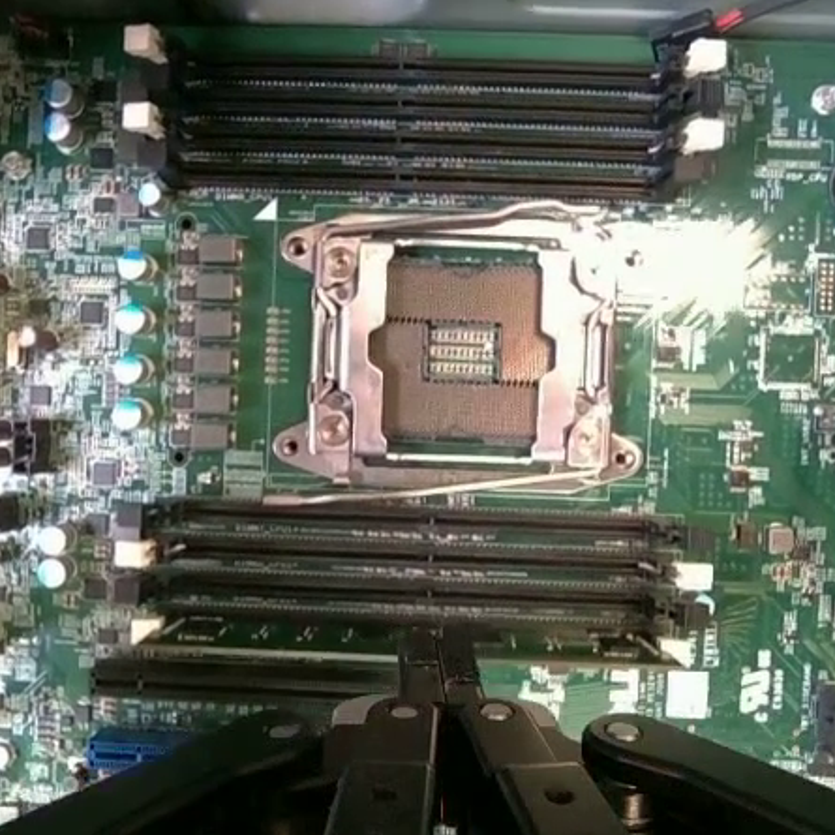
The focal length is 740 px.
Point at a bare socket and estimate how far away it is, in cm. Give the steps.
Location: (462, 348)
Edge pixels: (312, 351), (614, 340)
Span in the image = √((614 − 312)² + (351 − 340)²) = 302 px
True span ≈ 8.3 cm
Distance = focal length × true span ÷ span in the image = 740 × 8.3 ÷ 302 = 20.3 cm
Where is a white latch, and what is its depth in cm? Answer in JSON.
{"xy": [149, 629], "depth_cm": 19.2}
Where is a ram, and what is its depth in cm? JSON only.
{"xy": [271, 644], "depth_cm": 20.1}
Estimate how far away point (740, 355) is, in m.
0.20
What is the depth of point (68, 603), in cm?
21.3
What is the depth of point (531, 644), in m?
0.20
